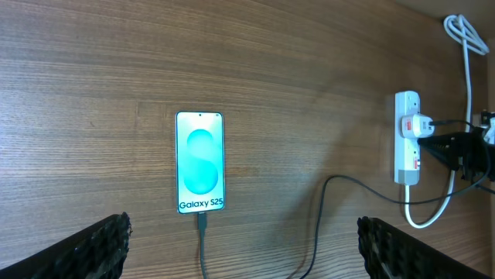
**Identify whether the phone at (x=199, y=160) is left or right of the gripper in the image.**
left

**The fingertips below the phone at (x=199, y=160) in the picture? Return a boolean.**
true

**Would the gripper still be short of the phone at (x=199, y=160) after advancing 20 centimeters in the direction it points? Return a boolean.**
true

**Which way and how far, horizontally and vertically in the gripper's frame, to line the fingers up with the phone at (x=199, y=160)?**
left 7.0 centimeters and down 11.5 centimeters

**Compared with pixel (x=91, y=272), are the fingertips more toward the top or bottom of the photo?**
top

